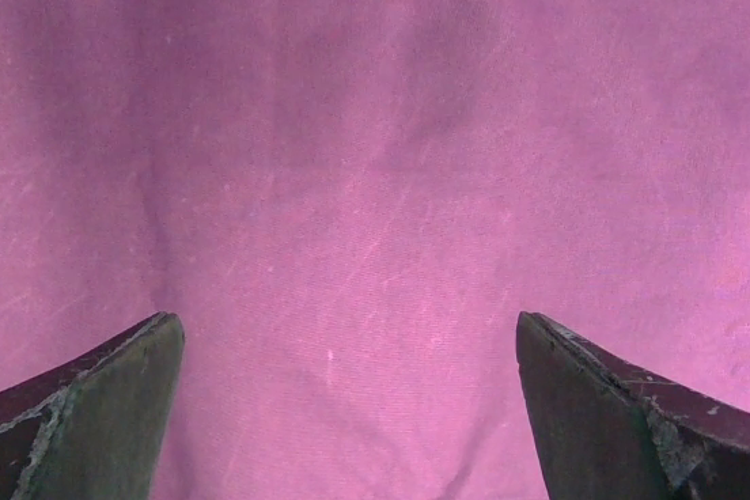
### how far ahead of the gripper tips is the purple cloth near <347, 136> along its axis
1) 3.4 inches 2) 1.2 inches 3) 2.0 inches
1

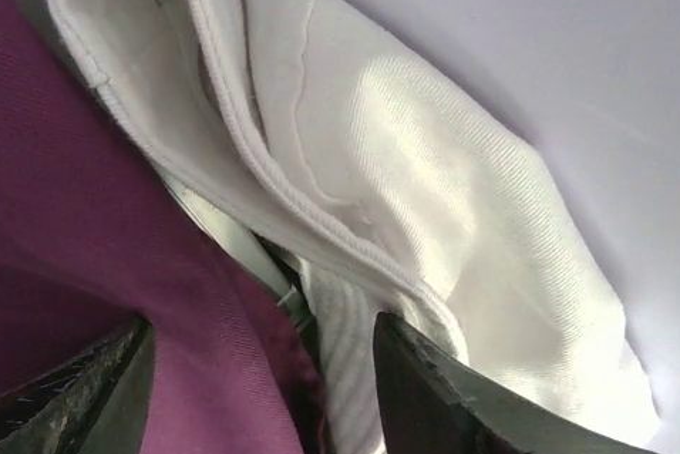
### how far ahead of the gripper tips is the white cloth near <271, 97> along its axis
1) 4.7 inches 2) 3.0 inches 3) 2.0 inches 4) 1.3 inches
4

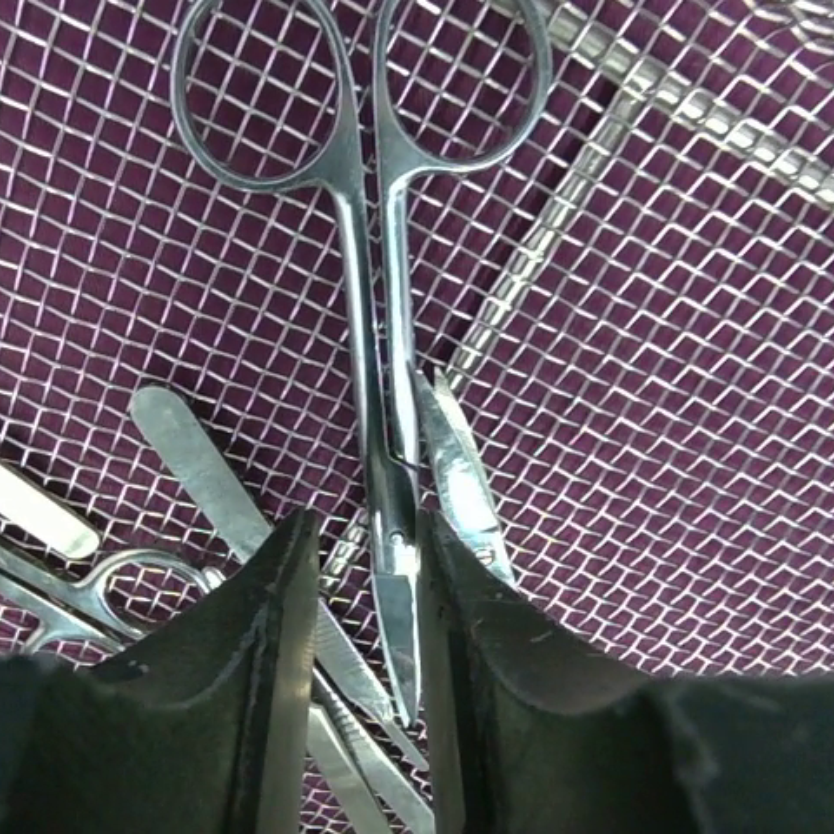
### how far ahead of the gripper tips is the scissors near <386, 409> along its axis
0.4 inches

